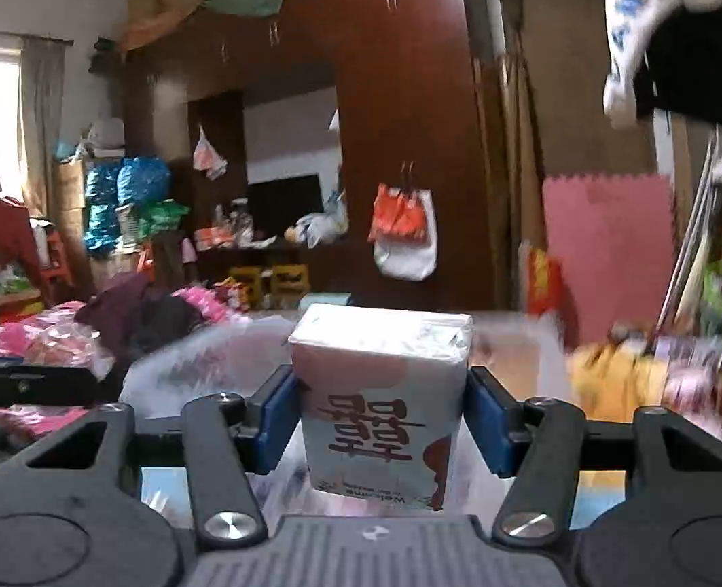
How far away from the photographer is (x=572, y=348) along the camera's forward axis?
257.5cm

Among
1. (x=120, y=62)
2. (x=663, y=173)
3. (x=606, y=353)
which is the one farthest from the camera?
(x=120, y=62)

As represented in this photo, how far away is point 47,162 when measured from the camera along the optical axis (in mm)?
3225

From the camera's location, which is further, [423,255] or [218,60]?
[218,60]

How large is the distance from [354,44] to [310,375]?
2711 mm

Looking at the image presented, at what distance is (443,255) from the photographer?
249.4 centimetres

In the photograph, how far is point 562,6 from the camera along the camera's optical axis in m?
2.388

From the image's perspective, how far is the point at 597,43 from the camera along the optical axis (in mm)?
2347

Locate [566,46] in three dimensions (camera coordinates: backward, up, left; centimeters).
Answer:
(-243.5, 137.6, -115.2)

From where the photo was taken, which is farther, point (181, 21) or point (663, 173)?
point (181, 21)

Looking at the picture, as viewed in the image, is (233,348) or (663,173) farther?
(663,173)

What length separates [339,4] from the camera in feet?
8.093

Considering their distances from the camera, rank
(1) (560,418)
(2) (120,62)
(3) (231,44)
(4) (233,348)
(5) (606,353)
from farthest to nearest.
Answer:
(2) (120,62)
(3) (231,44)
(5) (606,353)
(4) (233,348)
(1) (560,418)

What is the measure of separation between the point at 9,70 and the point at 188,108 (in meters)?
1.579

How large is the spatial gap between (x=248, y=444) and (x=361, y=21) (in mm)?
2766

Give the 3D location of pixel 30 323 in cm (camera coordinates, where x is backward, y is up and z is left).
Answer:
(-164.6, -13.7, 127.0)

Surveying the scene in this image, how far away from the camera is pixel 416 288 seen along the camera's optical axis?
101.80 inches

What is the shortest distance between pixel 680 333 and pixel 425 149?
59.55 inches

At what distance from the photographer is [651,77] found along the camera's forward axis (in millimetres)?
946

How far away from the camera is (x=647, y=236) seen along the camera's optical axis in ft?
7.733

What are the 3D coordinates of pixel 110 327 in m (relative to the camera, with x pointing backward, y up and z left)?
(-1.248, -0.101, 0.675)

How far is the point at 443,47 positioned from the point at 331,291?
1.437 metres

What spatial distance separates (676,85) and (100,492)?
1258mm
